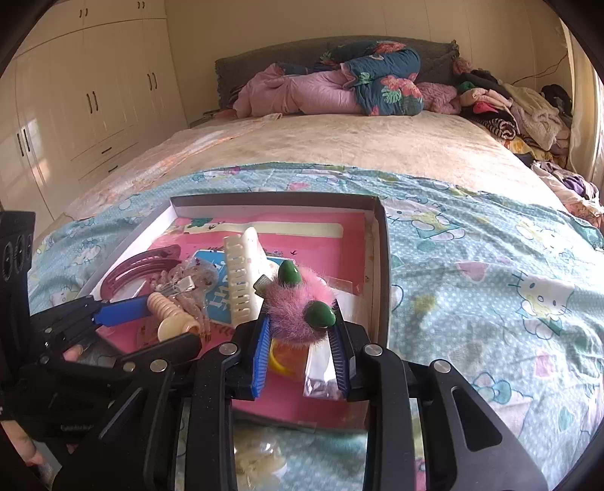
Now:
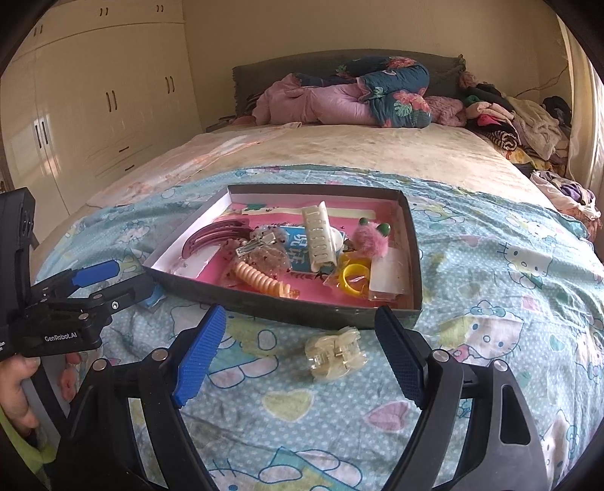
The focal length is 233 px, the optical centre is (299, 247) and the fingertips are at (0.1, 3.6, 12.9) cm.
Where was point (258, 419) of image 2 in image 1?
out of view
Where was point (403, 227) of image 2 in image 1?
[378, 252]
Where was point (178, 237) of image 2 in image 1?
[109, 268]
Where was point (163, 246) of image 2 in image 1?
[95, 278]
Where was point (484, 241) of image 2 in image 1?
[492, 271]
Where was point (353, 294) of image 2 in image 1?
[281, 375]
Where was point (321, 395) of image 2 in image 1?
out of view
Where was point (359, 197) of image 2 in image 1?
[324, 207]
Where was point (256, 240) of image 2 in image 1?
[171, 284]
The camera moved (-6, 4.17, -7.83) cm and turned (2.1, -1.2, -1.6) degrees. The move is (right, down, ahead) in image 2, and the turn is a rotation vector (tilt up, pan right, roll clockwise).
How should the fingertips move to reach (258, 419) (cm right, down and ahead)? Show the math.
Match in image 1: out of view, so can't triangulate
Depth by eye ≈ 13.7 cm
Right of the camera ≈ -3.1 cm
Down from the camera ≈ 12.9 cm
Offset = (right, down, depth) - fingertips = (-3.1, 12.9, 13.7) - (0.1, 3.6, 12.9) = (-3.2, 9.3, 0.8) cm
Between the fingers? no
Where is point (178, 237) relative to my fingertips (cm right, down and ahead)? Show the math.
Match in image 1: (109, 268)
Lens distortion: too large to triangulate
Depth by eye ≈ 29.6 cm
Right of the camera ≈ -17.1 cm
Down from the camera ≈ -1.5 cm
Offset = (right, down, depth) - fingertips = (-17.1, -1.5, 29.6) - (0.1, 3.6, 12.9) = (-17.2, -5.1, 16.7) cm
Between the fingers? no
